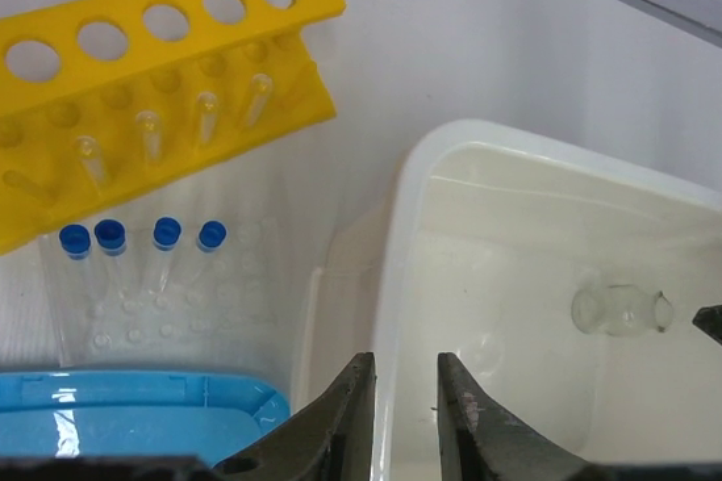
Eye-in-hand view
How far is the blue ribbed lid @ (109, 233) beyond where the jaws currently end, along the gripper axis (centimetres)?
10.6 cm
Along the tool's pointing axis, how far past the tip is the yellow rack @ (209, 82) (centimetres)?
24.7 cm
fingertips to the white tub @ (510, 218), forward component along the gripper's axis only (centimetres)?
19.3 cm
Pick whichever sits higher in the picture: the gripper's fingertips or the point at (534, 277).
the point at (534, 277)
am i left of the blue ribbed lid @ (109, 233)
no
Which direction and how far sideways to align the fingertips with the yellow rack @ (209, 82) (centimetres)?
13.0 cm left
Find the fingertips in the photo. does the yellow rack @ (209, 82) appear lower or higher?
higher
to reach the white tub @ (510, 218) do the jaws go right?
yes
